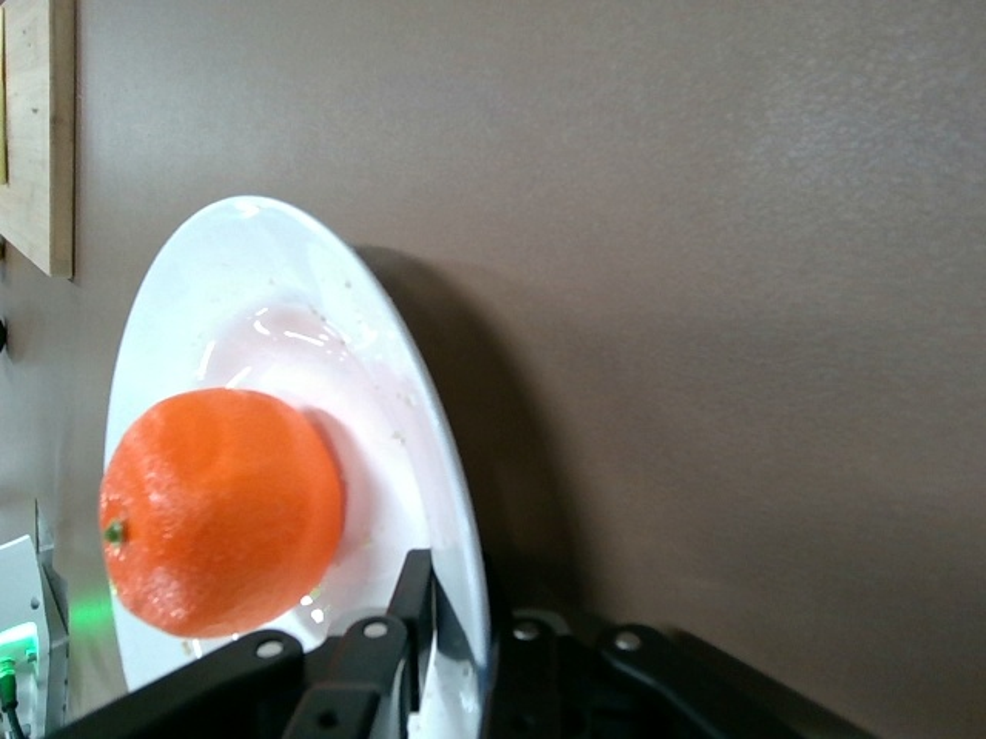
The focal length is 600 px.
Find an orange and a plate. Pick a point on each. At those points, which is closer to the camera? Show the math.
Orange: pixel (221, 493), depth ≈ 15.8 cm
Plate: pixel (254, 300), depth ≈ 20.2 cm
Comparison: 15.8 < 20.2
Closer: orange
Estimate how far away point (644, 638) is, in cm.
11.3
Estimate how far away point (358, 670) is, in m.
0.104
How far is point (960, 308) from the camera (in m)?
0.087
